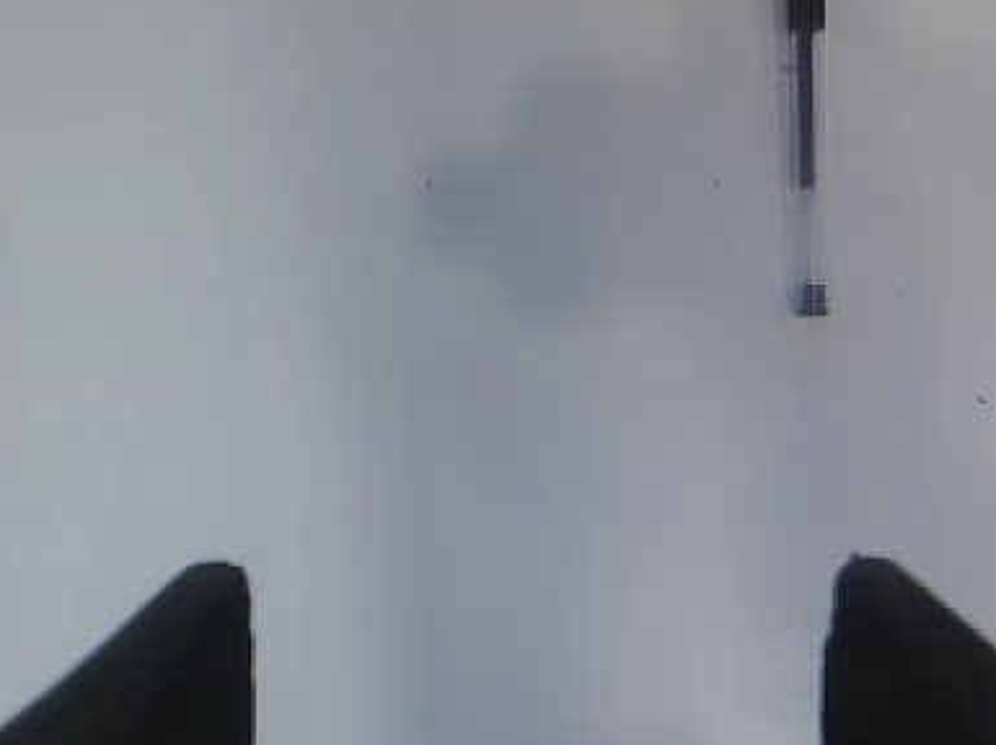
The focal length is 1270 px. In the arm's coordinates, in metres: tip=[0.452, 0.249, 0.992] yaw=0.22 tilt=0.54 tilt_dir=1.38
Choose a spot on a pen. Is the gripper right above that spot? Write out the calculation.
Pen: at (800, 50)
Spot straight below the gripper: (334, 537)
Offset right in the image ≈ 0.131 m
Offset up in the image ≈ 0.140 m
Image right, in the arm's axes = (cos(yaw), sin(yaw)) = (cos(0.22), sin(0.22)) = (0.976, 0.218)
Image up, in the arm's axes = (-sin(yaw), cos(yaw)) = (-0.218, 0.976)
Move = offset right × image right + offset up × image up = 0.131 × (0.976, 0.218) + 0.140 × (-0.218, 0.976) = (0.097, 0.165) m
Target = tip + move = (0.452, 0.249) + (0.097, 0.165) = (0.549, 0.414) m
Distance to move = √(0.097² + 0.165²) = 0.191 m
Lined up (within 0.02 m)? 0.191 ≥ 0.02, so no
